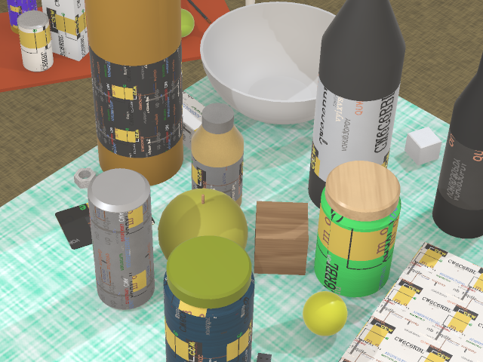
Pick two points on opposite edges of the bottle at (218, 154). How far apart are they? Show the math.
Physical span ≈ 5.0 cm
Edges: (191, 154), (243, 154)
Span in pixels = 243 - 191 = 52 px
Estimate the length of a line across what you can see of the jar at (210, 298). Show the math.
Physical span ≈ 6.9 cm
Edges: (164, 298), (253, 298)
Span in pixels = 253 - 164 = 89 px
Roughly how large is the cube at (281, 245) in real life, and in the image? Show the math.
Physical span ≈ 6.7 cm
Edges: (280, 274), (283, 202)
Span in pixels = √((283 - 280)² + (274 - 202)²) = 72 px
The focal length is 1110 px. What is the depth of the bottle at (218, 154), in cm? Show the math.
Distance = focal length × physical span / span in pixels = 1110 × 5.0 / 52 = 106.7 cm
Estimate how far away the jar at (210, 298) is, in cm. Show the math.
Distance = focal length × physical span / span in pixels = 1110 × 6.9 / 89 = 86.1 cm
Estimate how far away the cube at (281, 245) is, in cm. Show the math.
Distance = focal length × physical span / span in pixels = 1110 × 6.7 / 72 = 103.3 cm
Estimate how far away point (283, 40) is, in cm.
126.8
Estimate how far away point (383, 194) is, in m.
0.965
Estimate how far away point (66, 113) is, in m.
2.343
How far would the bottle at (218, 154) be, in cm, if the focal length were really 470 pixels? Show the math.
Distance = focal length × physical span / span in pixels = 470 × 5.0 / 52 = 45.2 cm
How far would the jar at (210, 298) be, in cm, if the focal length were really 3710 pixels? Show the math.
Distance = focal length × physical span / span in pixels = 3710 × 6.9 / 89 = 287.6 cm
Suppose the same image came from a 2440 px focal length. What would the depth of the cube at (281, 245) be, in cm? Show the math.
Distance = focal length × physical span / span in pixels = 2440 × 6.7 / 72 = 227.1 cm
